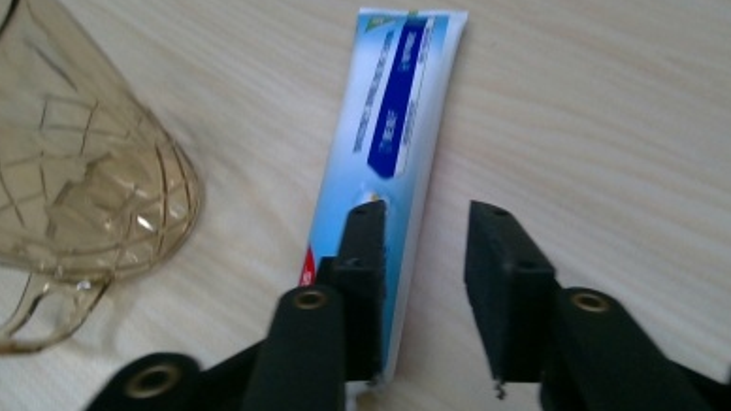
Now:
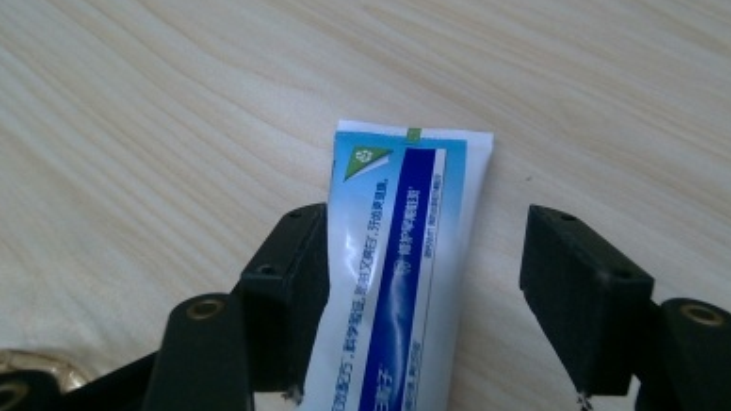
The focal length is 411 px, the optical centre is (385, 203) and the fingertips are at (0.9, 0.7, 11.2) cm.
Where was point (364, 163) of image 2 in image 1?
[378, 23]
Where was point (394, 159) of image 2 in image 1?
[398, 24]
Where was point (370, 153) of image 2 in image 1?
[382, 18]
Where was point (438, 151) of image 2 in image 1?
[428, 21]
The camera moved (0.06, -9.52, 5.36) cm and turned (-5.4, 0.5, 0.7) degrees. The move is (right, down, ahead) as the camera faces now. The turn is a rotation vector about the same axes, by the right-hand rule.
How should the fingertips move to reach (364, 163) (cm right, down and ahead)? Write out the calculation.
Same point in image 1: (378, 23)
Lens distortion: small
Without the rotation = (378, 23) rotated by (5.4, -0.5, -0.7) degrees = (371, -25)
Parallax in y = -25 − 163 = -188 px
Pixels from centre = -25 − 203 = -228 px
Depth = (focal length × move down − pixels from centre × move ahead) / parallax = (411 × (-9.52) − (-228) × 5.36) / (-188) = (-3912.72 − (-1222.08)) / (-188) = -2690.64 / (-188) = 14.3 cm
Right of the camera = (x − centre x) × depth / focal length = (364 − 385) × 14.3 / 411 = -0.7 cm
Down from the camera = (y − centre y) × depth / focal length = (163 − 203) × 14.3 / 411 = -1.4 cm
Offset = (right, down, depth) − fingertips = (-0.7, -1.4, 14.3) − (0.9, 0.7, 11.2) = (-1.6, -2.1, 3.1) cm
Between the fingers? no
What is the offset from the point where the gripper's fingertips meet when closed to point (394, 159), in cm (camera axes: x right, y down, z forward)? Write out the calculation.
Same point in image 1: (398, 24)
Lens distortion: small
Without the rotation = (398, 24) rotated by (5.4, -0.5, -0.7) degrees = (392, -24)
Parallax in y = -24 − 159 = -183 px
Pixels from centre = -24 − 203 = -227 px
Depth = (focal length × move down − pixels from centre × move ahead) / parallax = (411 × (-9.52) − (-227) × 5.36) / (-183) = (-3912.72 − (-1216.72)) / (-183) = -2696 / (-183) = 14.7 cm
Right of the camera = (x − centre x) × depth / focal length = (394 − 385) × 14.7 / 411 = 0.3 cm
Down from the camera = (y − centre y) × depth / focal length = (159 − 203) × 14.7 / 411 = -1.6 cm
Offset = (right, down, depth) − fingertips = (0.3, -1.6, 14.7) − (0.9, 0.7, 11.2) = (-0.6, -2.3, 3.5) cm
Between the fingers? no
